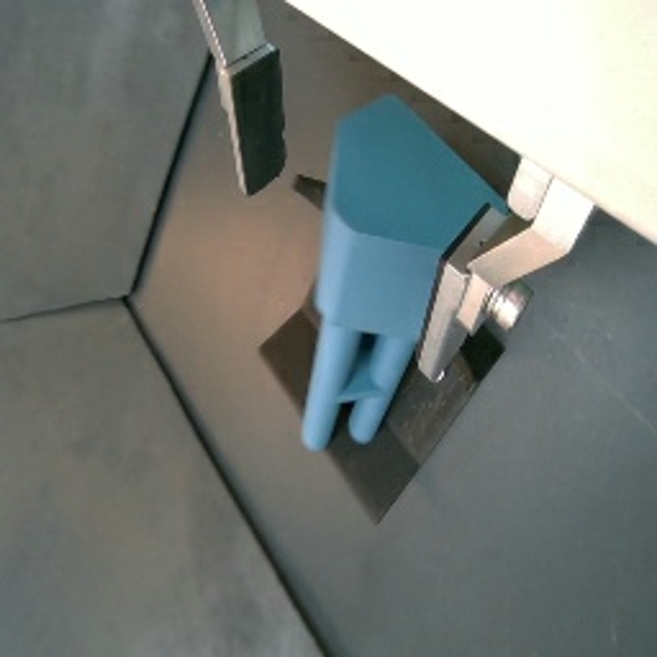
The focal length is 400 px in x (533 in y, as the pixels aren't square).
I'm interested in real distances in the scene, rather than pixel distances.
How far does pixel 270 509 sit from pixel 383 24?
1.039 feet

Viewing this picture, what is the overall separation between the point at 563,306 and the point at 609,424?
5.2 centimetres

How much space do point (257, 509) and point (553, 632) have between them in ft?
0.744

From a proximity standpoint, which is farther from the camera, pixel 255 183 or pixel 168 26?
pixel 168 26

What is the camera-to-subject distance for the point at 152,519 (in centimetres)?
34.9

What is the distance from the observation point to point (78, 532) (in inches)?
13.64

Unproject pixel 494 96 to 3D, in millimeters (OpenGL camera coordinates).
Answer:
(29, 30, -67)

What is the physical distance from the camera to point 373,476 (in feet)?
0.841

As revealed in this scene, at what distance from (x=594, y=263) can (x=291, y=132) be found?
0.208 meters

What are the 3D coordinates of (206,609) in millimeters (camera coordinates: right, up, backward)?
(-93, -172, -324)

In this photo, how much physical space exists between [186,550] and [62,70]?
0.319 meters

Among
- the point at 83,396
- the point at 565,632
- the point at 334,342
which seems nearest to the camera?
the point at 334,342

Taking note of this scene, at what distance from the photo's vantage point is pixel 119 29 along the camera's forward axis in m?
0.318

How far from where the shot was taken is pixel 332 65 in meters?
0.278

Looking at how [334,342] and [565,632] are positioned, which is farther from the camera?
[565,632]

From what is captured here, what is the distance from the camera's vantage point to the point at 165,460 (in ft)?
1.205

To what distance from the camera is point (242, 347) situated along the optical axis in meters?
0.346

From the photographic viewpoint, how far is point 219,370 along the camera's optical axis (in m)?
0.364

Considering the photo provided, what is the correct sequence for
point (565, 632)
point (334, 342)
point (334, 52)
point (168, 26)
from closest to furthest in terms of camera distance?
1. point (334, 342)
2. point (565, 632)
3. point (334, 52)
4. point (168, 26)

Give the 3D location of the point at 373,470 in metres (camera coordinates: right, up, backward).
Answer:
(0.034, -0.069, -0.258)

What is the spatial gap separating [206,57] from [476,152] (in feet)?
0.756

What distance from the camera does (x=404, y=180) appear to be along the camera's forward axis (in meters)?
0.145

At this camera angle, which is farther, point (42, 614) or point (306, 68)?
point (42, 614)
